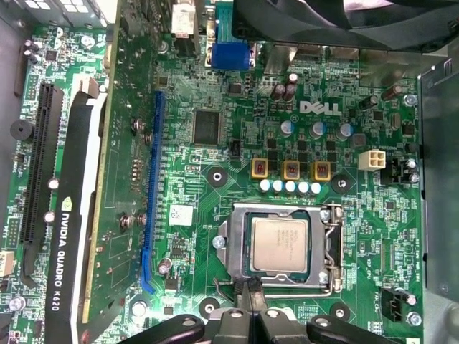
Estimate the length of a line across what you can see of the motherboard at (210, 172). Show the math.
Real size ≈ 24.2 cm
Edges: (12, 172), (419, 172)
Apparent size = 419 − 12 = 407 px
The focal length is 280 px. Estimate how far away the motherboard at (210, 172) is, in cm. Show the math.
Depth = focal length × real size ÷ apparent size = 280 × 24.2 ÷ 407 = 16.6 cm
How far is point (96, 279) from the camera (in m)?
0.09
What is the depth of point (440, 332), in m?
0.17
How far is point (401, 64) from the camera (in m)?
0.15
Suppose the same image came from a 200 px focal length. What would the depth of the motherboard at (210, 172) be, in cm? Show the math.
Depth = focal length × real size ÷ apparent size = 200 × 24.2 ÷ 407 = 11.9 cm
